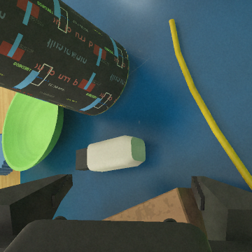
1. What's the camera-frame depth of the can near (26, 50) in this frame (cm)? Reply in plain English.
Close to 13.0cm.
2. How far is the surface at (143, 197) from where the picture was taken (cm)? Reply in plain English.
Depth: 16.0cm.
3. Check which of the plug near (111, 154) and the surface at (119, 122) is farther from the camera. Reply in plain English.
The surface at (119, 122) is more distant.
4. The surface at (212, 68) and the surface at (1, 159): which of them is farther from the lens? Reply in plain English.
Farther: the surface at (1, 159)
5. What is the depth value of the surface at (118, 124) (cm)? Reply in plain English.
I'd estimate 18.8cm.
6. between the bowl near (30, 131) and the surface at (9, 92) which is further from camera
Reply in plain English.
The surface at (9, 92) is deeper.
